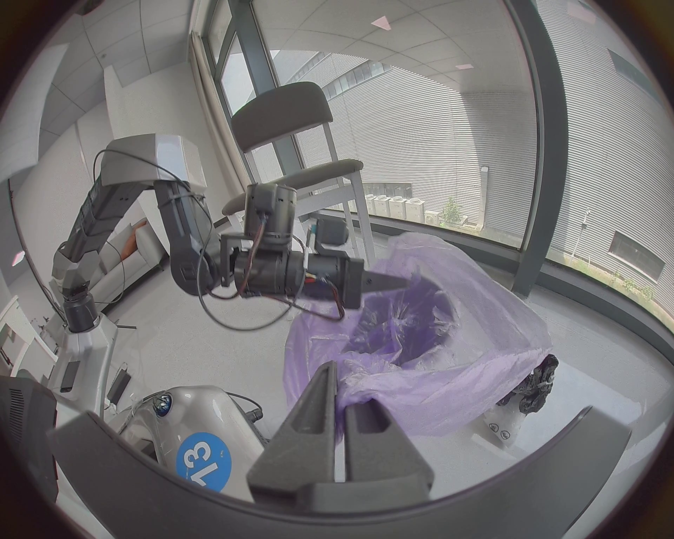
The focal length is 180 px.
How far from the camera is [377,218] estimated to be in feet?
3.357

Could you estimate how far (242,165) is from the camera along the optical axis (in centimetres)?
202.3

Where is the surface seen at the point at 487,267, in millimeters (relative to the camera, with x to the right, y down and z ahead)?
(579, -9, 574)

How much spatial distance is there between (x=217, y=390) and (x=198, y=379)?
1.415 feet

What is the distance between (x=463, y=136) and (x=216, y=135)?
258.7cm

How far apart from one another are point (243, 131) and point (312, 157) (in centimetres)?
68.8

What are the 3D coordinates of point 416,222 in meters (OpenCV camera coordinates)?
(0.397, -0.234, 0.844)

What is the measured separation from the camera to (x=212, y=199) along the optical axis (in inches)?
81.33

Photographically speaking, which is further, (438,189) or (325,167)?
(438,189)

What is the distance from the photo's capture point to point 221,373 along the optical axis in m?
0.509

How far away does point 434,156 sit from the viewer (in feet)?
1.916

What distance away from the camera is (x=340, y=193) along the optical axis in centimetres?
43.2

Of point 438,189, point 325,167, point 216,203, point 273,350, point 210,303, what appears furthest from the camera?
point 216,203

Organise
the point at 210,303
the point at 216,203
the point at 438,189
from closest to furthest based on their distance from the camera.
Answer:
the point at 438,189
the point at 210,303
the point at 216,203

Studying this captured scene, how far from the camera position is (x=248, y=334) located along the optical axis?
2.077 ft

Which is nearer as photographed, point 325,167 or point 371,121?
point 325,167

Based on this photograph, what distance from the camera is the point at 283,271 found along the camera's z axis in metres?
0.199

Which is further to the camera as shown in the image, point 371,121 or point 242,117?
point 371,121

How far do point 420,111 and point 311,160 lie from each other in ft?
2.893

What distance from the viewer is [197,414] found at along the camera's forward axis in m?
0.189

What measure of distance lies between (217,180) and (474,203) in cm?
273.6

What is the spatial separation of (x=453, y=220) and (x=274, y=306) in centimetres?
84.3

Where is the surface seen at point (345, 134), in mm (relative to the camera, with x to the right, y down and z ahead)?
(45, -724, 835)
